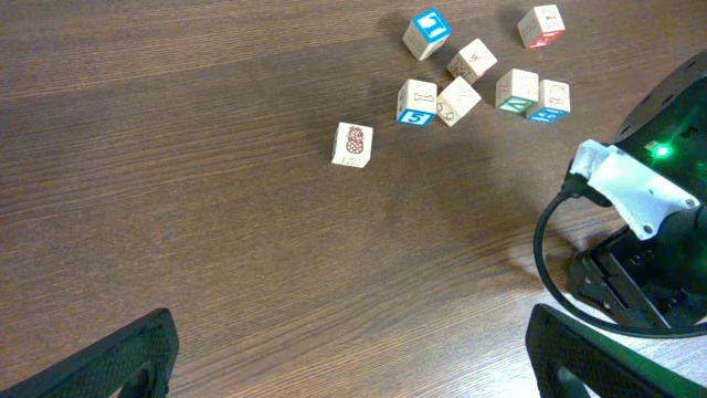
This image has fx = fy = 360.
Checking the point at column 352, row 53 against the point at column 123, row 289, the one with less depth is the point at column 123, row 289.
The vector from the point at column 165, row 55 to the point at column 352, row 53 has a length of 0.18 metres.
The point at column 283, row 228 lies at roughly 0.32 metres from the camera.
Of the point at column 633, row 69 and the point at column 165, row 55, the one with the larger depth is the point at column 633, row 69.
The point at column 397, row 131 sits 0.36 metres from the camera.
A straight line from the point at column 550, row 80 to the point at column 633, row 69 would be 0.12 metres long.
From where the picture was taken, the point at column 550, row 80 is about 0.40 metres away.
